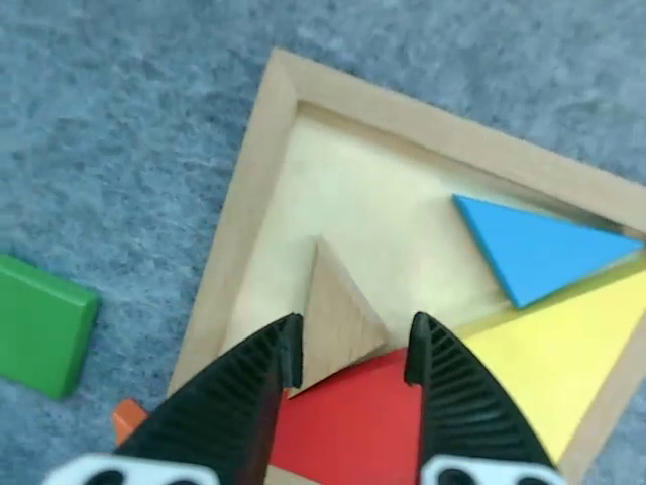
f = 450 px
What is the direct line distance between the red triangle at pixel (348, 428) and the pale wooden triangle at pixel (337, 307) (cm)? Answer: 3.5 centimetres
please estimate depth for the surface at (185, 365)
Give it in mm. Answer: 133 millimetres
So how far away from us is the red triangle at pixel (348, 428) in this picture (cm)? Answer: 12.9 centimetres
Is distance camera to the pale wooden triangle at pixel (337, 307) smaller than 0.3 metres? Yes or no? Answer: Yes
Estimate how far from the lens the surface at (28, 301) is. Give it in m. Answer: 0.132 metres
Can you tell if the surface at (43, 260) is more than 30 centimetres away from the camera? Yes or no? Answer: No
